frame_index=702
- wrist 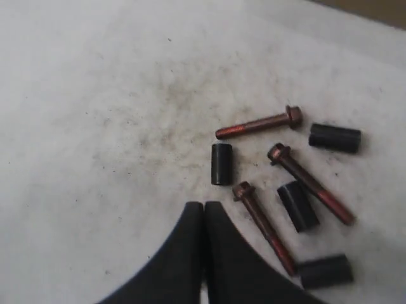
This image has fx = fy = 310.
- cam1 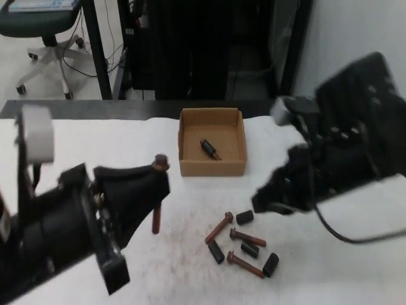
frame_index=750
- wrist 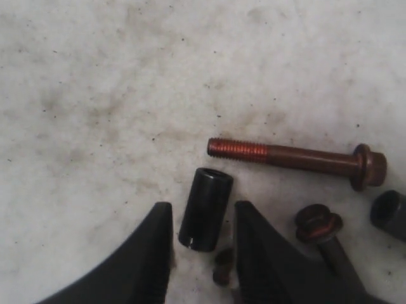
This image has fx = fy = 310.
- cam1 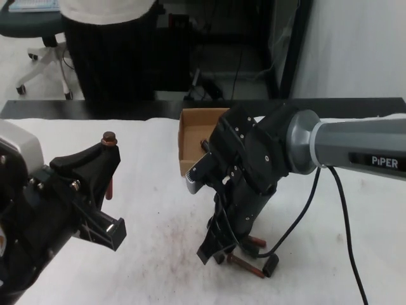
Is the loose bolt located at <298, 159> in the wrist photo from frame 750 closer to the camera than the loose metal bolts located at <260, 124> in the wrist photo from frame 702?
Yep.
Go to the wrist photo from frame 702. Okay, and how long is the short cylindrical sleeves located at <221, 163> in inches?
1.4in.
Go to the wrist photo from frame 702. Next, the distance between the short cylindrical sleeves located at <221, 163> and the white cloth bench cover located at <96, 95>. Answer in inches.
7.0in.
